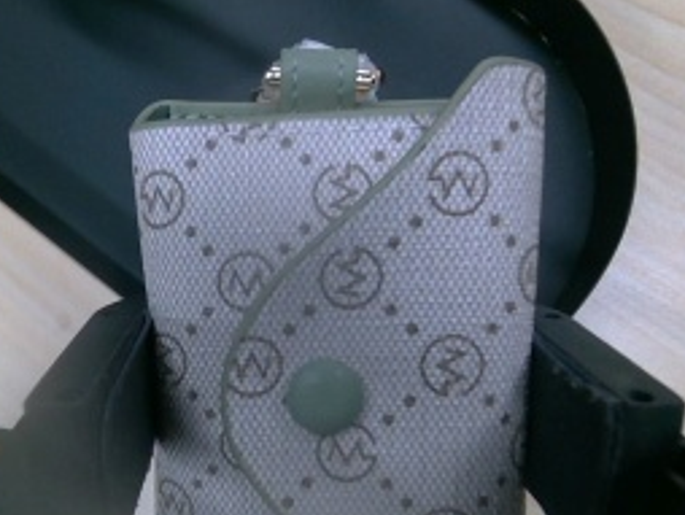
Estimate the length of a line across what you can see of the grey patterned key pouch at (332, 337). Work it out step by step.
Physical size ≈ 5.2 cm
Endpoints: (157, 337), (529, 337)
Apparent size = 529 - 157 = 372 px
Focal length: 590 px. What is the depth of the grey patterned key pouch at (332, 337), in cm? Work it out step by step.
Distance = focal length · physical size / apparent size = 590 · 5.2 / 372 = 8.2 cm
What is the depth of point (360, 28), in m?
0.201
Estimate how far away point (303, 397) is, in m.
0.079
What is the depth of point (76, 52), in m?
0.225
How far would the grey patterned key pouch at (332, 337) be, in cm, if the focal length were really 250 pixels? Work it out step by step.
Distance = focal length · physical size / apparent size = 250 · 5.2 / 372 = 3.5 cm
